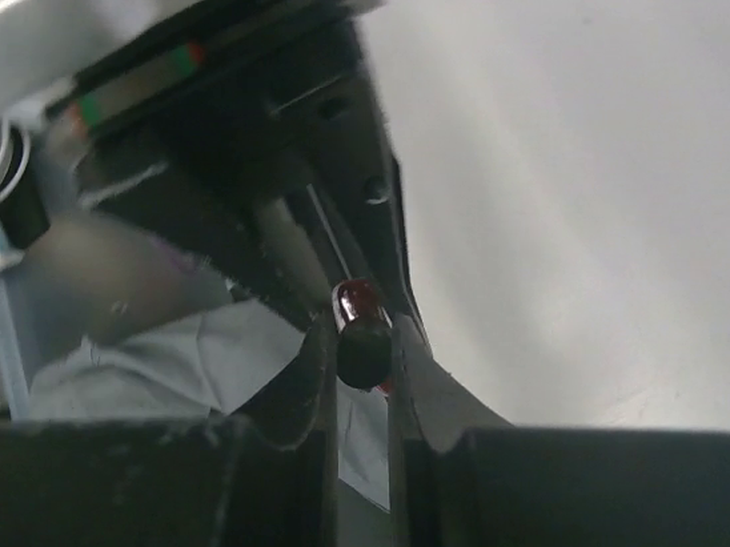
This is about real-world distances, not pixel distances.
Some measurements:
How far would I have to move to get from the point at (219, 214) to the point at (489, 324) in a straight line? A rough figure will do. 366 mm
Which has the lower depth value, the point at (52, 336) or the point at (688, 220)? the point at (688, 220)
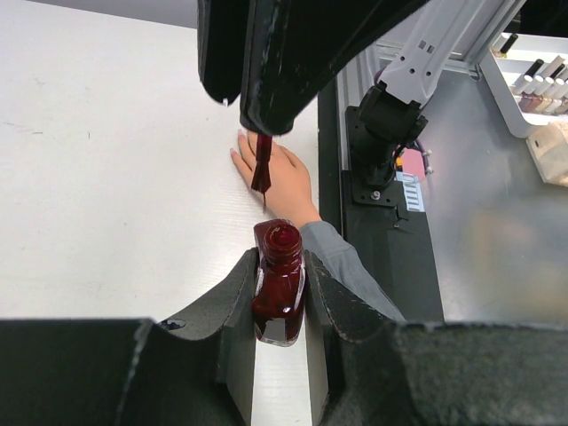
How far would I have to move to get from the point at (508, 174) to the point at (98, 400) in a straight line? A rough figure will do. 710 mm
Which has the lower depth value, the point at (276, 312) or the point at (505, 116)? the point at (276, 312)
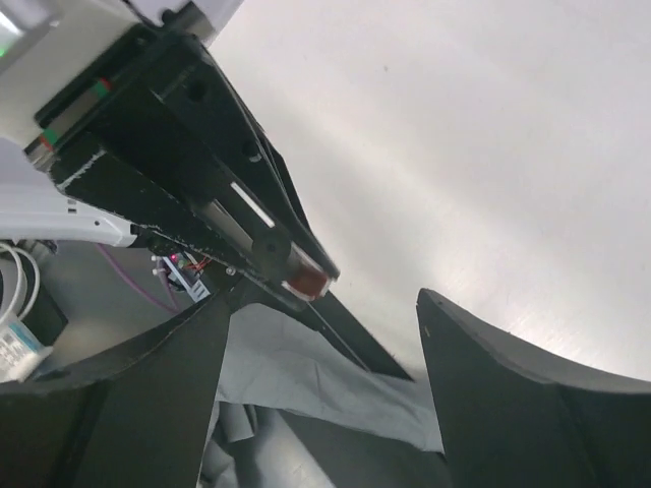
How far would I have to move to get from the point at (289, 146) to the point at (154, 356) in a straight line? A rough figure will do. 524 mm
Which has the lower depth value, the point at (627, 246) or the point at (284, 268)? the point at (284, 268)
